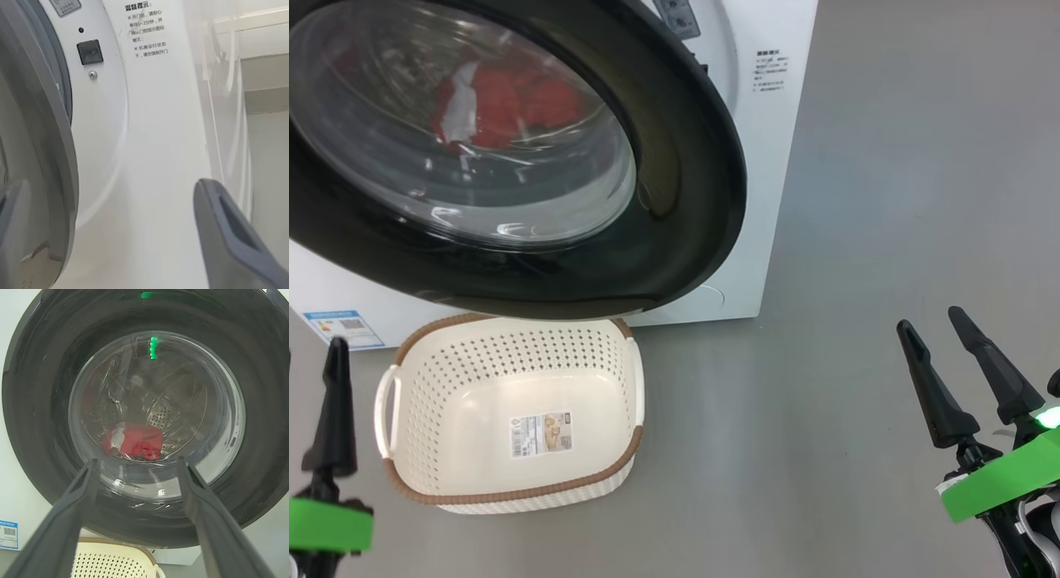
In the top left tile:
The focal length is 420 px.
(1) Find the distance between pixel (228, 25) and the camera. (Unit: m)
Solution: approximately 0.587 m
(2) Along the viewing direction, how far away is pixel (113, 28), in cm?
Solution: approximately 33.3 cm
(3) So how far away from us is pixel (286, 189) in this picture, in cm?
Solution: approximately 82.6 cm
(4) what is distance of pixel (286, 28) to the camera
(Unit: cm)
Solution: approximately 103.7 cm
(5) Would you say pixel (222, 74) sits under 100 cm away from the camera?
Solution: yep
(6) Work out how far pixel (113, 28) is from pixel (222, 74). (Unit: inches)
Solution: approximately 7.3 in
